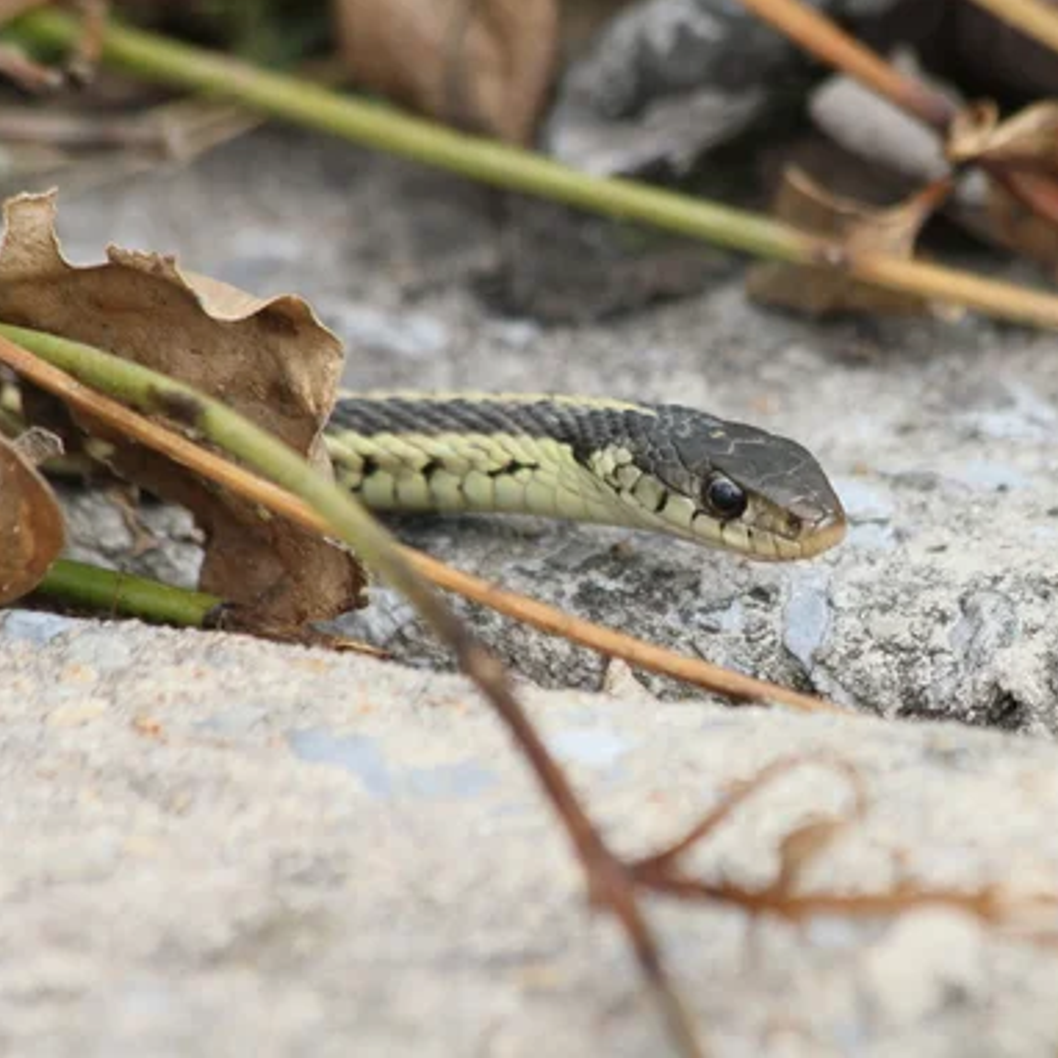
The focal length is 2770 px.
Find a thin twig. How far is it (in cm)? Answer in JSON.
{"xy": [621, 200], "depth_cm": 33.7}
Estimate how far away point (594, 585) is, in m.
0.296
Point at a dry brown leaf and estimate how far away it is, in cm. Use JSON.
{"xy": [211, 361], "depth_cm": 27.5}
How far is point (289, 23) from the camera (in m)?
0.405
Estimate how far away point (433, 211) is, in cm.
38.7
